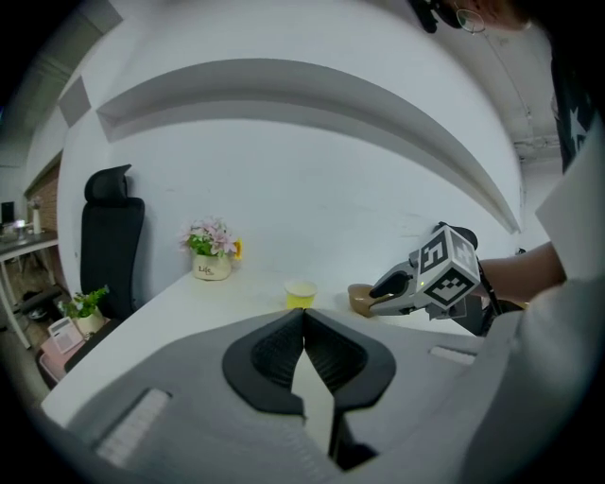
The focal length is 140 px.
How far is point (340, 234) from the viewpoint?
22.01 inches

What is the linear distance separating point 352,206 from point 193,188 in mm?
624

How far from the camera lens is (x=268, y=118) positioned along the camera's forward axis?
0.438 metres

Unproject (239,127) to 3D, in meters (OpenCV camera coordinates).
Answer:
(-0.238, -0.429, 0.429)

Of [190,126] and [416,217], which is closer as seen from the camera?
[190,126]

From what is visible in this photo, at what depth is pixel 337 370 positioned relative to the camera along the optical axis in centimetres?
6.8

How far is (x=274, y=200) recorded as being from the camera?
501 mm

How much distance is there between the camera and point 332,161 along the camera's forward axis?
50.3 centimetres

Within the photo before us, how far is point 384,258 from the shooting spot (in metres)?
0.611

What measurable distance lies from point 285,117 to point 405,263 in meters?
0.616

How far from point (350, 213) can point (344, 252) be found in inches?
6.45

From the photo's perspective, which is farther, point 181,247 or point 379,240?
point 379,240

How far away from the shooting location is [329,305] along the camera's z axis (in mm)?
361

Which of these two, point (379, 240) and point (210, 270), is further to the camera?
point (379, 240)

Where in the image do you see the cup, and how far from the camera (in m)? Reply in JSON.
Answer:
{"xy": [301, 295], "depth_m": 0.271}

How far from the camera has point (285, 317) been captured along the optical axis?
9.2 cm

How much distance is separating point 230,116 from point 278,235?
513mm

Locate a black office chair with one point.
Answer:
[110, 240]

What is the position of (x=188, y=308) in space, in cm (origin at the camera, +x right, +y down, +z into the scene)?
(-26.4, 15.8, 26.0)
